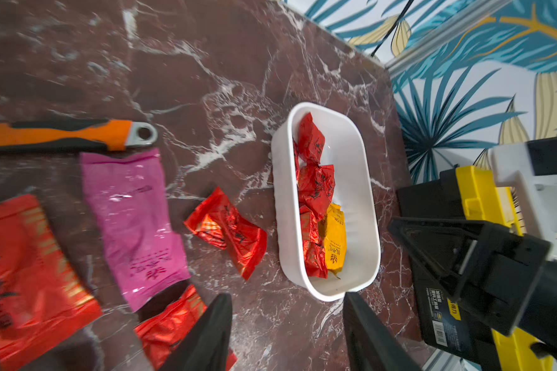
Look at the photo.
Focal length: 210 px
If you counted objects on each side of the photo's vertical midline, which side's count, left or right, would leave out the magenta bag near (123, 184)?
A) left
B) right
Answer:
B
If the centre marker had to be moved to sit on the magenta bag near (123, 184), should the marker go right or left?
A) right
B) left
Answer:
B
